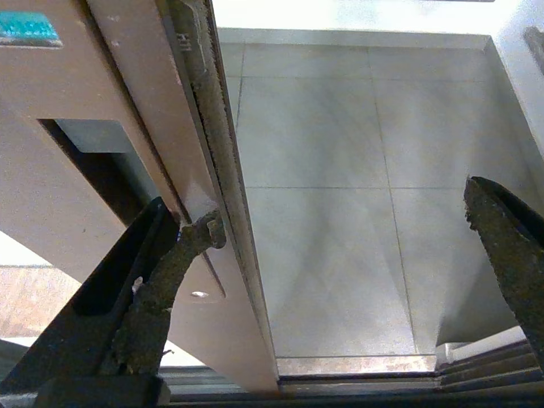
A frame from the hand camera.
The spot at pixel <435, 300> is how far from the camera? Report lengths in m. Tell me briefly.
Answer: Seen from the camera, the spot at pixel <435, 300> lies at a depth of 1.11 m.
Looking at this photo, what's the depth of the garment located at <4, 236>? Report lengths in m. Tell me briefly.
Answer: The camera can't see the garment from here.
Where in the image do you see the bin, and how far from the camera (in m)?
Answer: I don't see any bin in this image.
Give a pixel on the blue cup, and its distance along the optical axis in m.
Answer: No blue cup in view, so I can't say.
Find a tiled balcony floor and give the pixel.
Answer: <335, 170>
